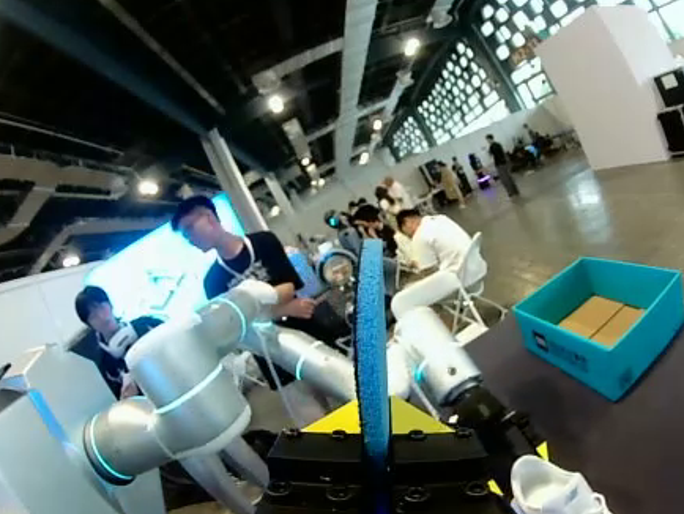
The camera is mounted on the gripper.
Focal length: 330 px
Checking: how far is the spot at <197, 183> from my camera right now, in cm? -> 669.7
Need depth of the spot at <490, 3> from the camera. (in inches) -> 201.4
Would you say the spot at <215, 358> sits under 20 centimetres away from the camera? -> no
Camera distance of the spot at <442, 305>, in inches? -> 91.4
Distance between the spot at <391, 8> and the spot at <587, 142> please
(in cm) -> 435.2
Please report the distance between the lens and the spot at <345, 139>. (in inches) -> 280.1
